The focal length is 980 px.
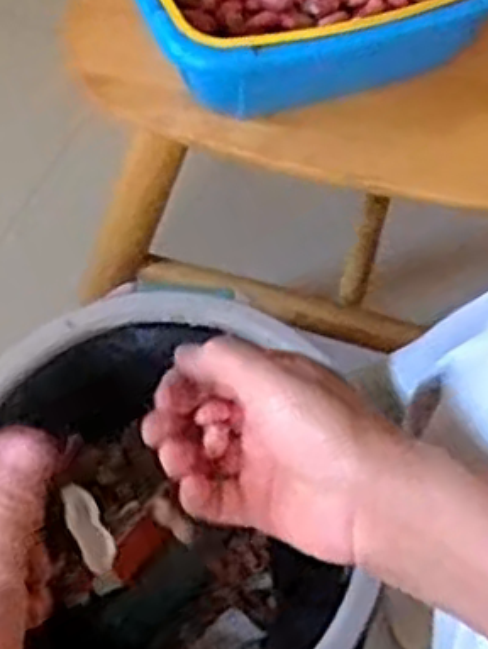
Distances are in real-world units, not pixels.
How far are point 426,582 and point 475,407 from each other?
8.6cm

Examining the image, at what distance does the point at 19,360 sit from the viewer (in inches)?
24.34

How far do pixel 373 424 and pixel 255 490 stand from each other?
77 millimetres

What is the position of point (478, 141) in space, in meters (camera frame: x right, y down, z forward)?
(0.129, -0.100, 0.532)

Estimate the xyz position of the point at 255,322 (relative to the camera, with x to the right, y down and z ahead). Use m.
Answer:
(0.007, -0.001, 0.630)

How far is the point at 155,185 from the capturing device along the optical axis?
2.276 ft

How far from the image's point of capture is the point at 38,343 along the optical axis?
621 mm

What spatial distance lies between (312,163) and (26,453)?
0.227m

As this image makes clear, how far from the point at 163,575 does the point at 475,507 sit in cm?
40.9

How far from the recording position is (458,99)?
0.543 metres

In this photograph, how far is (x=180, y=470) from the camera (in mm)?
436

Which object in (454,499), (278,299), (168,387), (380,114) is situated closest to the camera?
(454,499)

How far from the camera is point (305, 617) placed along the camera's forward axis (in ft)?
2.400

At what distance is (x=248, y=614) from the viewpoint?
73.3 centimetres

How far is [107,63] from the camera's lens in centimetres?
54.2

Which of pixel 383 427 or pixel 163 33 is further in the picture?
pixel 163 33

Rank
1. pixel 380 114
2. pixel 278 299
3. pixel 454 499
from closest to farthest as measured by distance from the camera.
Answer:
1. pixel 454 499
2. pixel 380 114
3. pixel 278 299

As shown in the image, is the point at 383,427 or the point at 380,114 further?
the point at 380,114

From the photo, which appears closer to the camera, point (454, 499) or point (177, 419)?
point (454, 499)

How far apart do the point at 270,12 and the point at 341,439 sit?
0.250 metres

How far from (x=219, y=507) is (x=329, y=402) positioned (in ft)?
0.287

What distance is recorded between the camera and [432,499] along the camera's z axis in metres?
0.368

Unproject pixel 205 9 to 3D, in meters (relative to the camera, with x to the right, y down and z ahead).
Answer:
(-0.021, -0.171, 0.523)
